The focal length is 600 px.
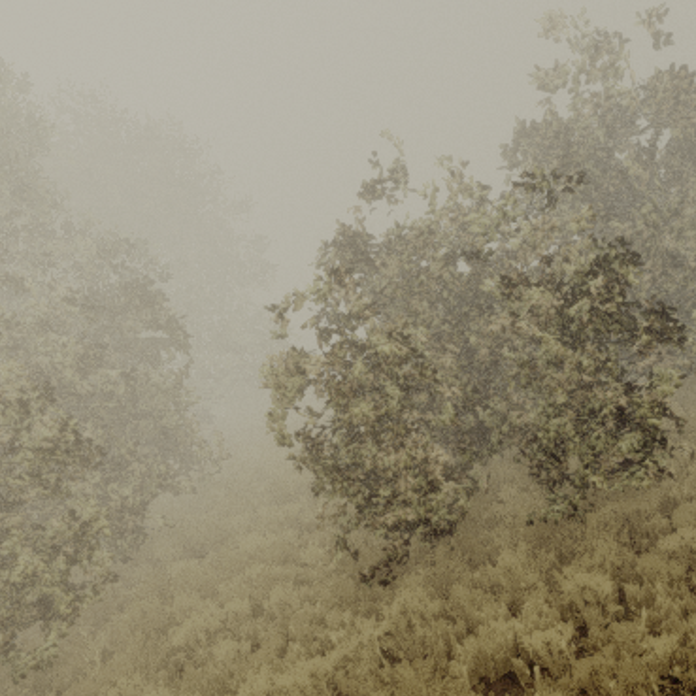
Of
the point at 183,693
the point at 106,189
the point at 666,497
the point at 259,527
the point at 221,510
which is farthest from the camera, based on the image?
the point at 106,189

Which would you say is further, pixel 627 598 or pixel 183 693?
pixel 183 693

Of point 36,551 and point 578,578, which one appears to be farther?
point 36,551

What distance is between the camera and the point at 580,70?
34.2 ft

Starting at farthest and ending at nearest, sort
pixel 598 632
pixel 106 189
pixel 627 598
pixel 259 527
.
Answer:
1. pixel 106 189
2. pixel 259 527
3. pixel 627 598
4. pixel 598 632

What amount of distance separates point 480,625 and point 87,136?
93.7 ft

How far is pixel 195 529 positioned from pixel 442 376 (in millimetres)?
6119

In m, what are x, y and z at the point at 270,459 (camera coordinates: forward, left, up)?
(17.27, 2.09, -3.23)

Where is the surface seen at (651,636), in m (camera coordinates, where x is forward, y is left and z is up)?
(4.85, -2.74, -2.61)

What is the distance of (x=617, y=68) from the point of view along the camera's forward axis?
32.3 ft

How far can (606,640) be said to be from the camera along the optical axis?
481 centimetres

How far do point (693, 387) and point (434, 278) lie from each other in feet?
22.7

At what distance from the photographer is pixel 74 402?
37.0 ft

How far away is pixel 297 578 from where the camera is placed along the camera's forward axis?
346 inches

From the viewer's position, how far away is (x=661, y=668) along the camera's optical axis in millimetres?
4132

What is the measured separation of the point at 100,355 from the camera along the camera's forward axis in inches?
449

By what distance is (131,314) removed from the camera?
46.5 ft

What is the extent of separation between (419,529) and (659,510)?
3500 millimetres

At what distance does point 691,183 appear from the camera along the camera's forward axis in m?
11.4

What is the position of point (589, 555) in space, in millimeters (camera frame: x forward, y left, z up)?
(5969, -2593, -2232)

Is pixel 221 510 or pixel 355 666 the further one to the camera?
pixel 221 510

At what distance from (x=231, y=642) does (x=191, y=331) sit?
2262 centimetres

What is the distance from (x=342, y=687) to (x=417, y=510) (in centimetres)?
219
